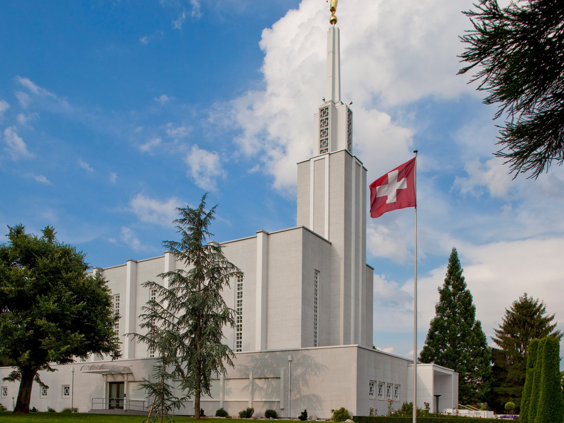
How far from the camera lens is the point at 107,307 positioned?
3619 centimetres

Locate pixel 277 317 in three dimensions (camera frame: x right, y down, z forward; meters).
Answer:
(-0.39, 8.46, 41.58)

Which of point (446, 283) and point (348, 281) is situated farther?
point (446, 283)

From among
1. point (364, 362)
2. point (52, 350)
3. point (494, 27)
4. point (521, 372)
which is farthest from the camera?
point (521, 372)

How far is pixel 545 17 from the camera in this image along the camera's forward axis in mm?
6671

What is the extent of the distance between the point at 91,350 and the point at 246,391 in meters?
11.6

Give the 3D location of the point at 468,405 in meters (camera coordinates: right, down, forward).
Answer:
(18.19, 18.99, 52.38)

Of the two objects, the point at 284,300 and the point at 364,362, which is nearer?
the point at 364,362

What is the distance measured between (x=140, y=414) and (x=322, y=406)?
1469cm

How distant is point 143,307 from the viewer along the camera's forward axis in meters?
32.4

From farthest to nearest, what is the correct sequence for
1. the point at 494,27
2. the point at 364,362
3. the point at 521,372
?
1. the point at 521,372
2. the point at 364,362
3. the point at 494,27

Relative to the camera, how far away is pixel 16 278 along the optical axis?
30.8 m

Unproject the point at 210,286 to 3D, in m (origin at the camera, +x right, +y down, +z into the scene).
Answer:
(-4.43, 4.60, 31.75)

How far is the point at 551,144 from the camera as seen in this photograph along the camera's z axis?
8.11m

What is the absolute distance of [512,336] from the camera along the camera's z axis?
187ft

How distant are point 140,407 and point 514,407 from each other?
3510cm

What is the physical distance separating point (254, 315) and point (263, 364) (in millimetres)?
5150

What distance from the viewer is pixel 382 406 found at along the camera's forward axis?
1467 inches

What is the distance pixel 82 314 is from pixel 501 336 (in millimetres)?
44036

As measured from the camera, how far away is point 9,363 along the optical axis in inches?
1233

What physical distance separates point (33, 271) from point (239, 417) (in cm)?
1735

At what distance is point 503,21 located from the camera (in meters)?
7.10

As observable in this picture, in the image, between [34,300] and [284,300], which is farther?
[284,300]
